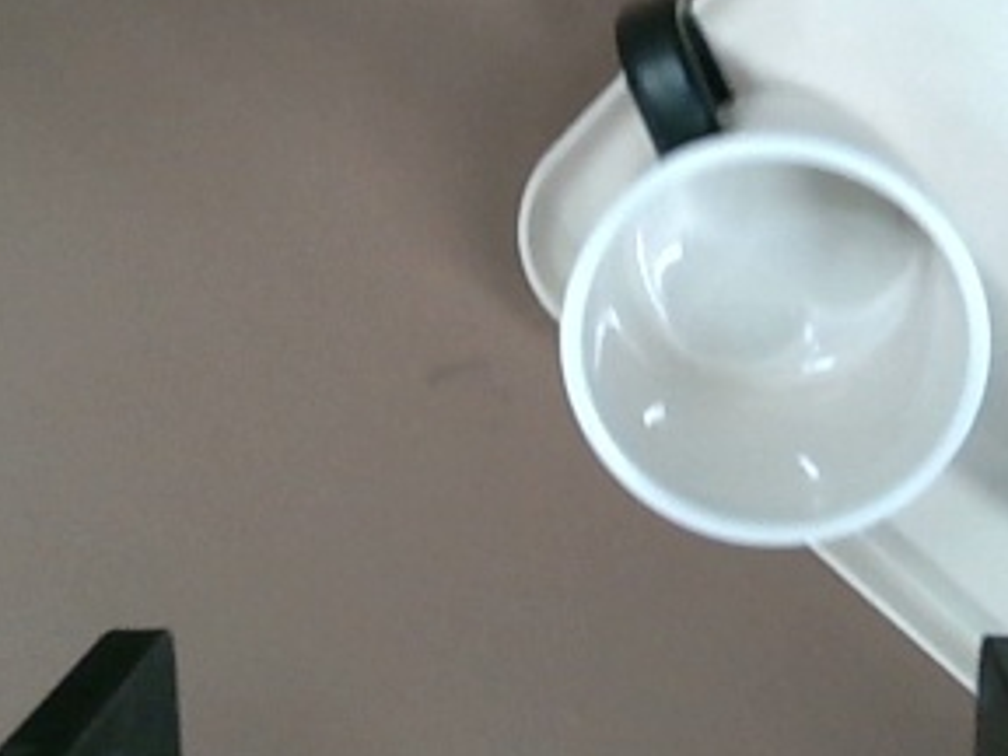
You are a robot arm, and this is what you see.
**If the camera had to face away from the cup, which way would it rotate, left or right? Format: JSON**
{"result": "left"}

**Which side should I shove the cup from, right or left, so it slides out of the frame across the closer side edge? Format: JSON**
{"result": "left"}

